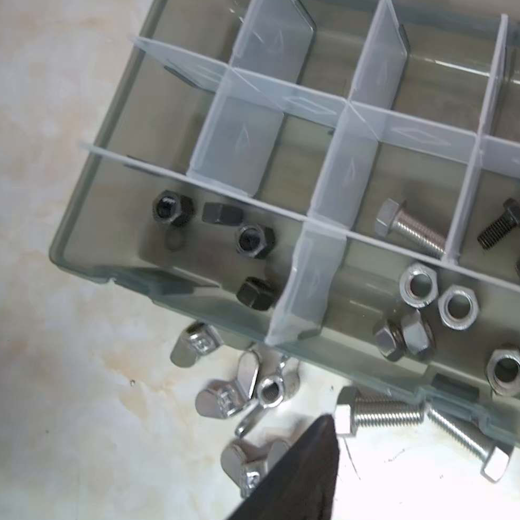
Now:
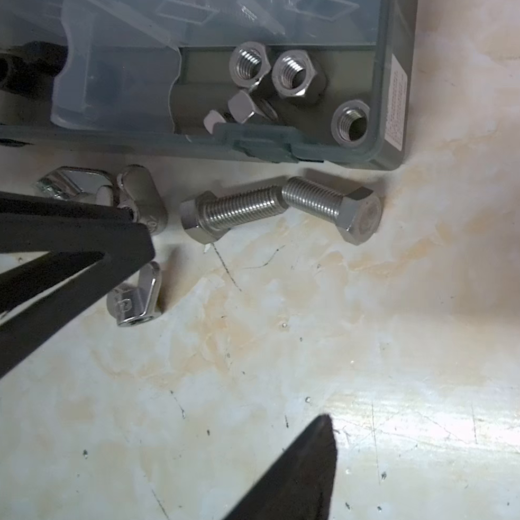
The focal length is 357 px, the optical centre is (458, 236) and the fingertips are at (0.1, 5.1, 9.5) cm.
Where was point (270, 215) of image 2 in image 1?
[409, 423]
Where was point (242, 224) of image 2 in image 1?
[381, 426]
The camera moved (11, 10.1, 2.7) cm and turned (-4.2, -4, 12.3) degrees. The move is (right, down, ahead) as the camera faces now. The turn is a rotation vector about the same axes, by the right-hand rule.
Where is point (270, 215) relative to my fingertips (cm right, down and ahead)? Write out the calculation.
Match in image 1: (409, 423)
Lens distortion: small
Corrected for the turn = (409, 423) rotated by (4.2, 4, -12.3) degrees = (472, 394)
Disparity in x = 472 − 270 = 202 px
Pixels from centre = 472 − 458 = 14 px
Depth = (focal length × move right − pixels from centre × move ahead) ÷ disparity = (357 × 11 − 14 × 2.7) ÷ 202 = (3927 − 37.8) ÷ 202 = 3889.2 ÷ 202 = 19.3 cm
Right of the camera = (x − centre x) × depth ÷ focal length = (270 − 458) × 19.3 ÷ 357 = -10.2 cm
Down from the camera = (y − centre y) × depth ÷ focal length = (215 − 236) × 19.3 ÷ 357 = -1.1 cm
Offset = (right, down, depth) − fingertips = (-10.2, -1.1, 19.3) − (0.1, 5.1, 9.5) = (-10.3, -6.2, 9.8) cm
Is that point where the fingertips would close? no
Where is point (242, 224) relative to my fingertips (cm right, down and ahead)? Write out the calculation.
Match in image 1: (381, 426)
Lens distortion: small
Corrected for the turn = (381, 426) rotated by (4.2, 4, -12.3) degrees = (446, 401)
Disparity in x = 446 − 242 = 204 px
Pixels from centre = 446 − 458 = -12 px
Depth = (focal length × move right − pixels from centre × move ahead) ÷ disparity = (357 × 11 − (-12) × 2.7) ÷ 204 = (3927 − (-32.4)) ÷ 204 = 3959.4 ÷ 204 = 19.4 cm
Right of the camera = (x − centre x) × depth ÷ focal length = (242 − 458) × 19.4 ÷ 357 = -11.7 cm
Down from the camera = (y − centre y) × depth ÷ focal length = (224 − 236) × 19.4 ÷ 357 = -0.7 cm
Offset = (right, down, depth) − fingertips = (-11.7, -0.7, 19.4) − (0.1, 5.1, 9.5) = (-11.8, -5.8, 9.9) cm
Is that point where the fingertips would close? no
